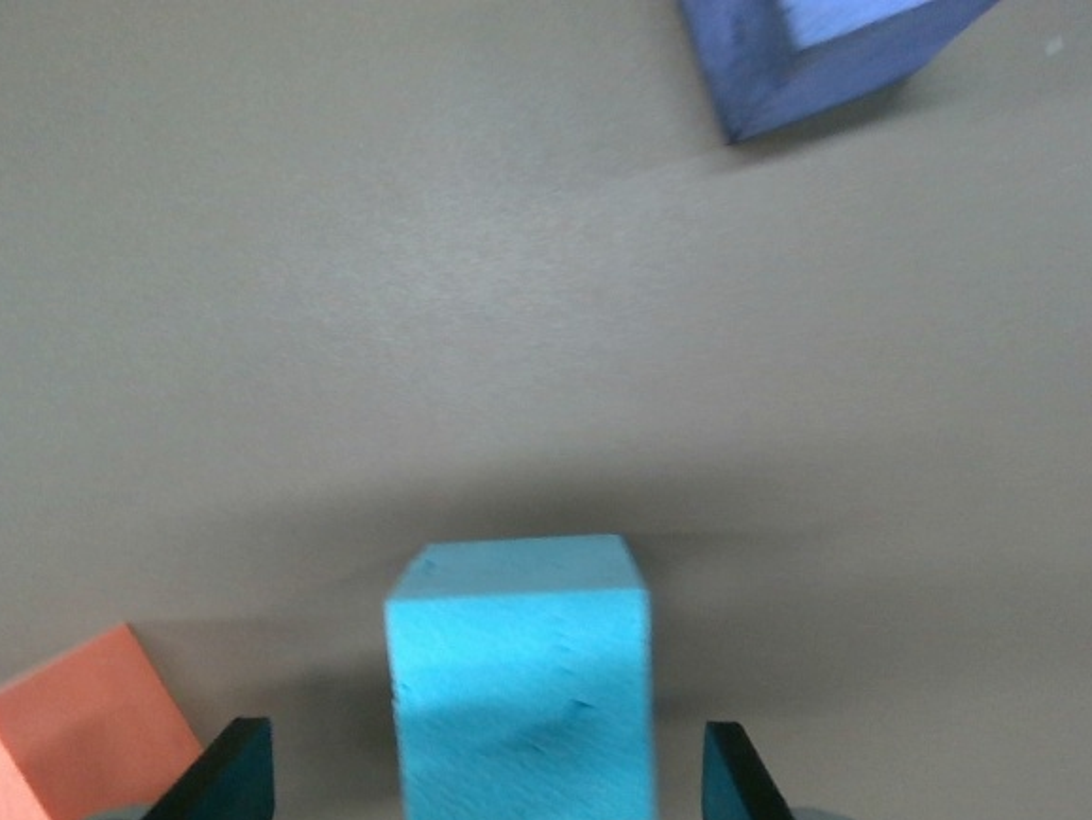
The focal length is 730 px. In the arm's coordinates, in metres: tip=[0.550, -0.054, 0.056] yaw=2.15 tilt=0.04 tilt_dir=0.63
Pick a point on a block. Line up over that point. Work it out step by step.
Block: pixel (520, 686)
Going straight down, the gripper lands at: (491, 731)
Gap right in the picture ≈ 0.008 m
Gap up in the picture ≈ 0.010 m
Picture right, in the arm's axes = (cos(yaw), sin(yaw)) = (cos(2.15), sin(2.15)) = (-0.547, 0.837)
Picture up, in the arm's axes = (-sin(yaw), cos(yaw)) = (-0.837, -0.547)
Move = gap right × picture right + gap up × picture up = 0.008 × (-0.547, 0.837) + 0.010 × (-0.837, -0.547) = (-0.013, 0.001) m
Target = tip + move = (0.550, -0.054) + (-0.013, 0.001) = (0.537, -0.053) m
Distance to move = √((-0.013)² + 0.001²) = 0.013 m
Lined up before moving (within 0.02 m)? 0.013 < 0.02, so yes
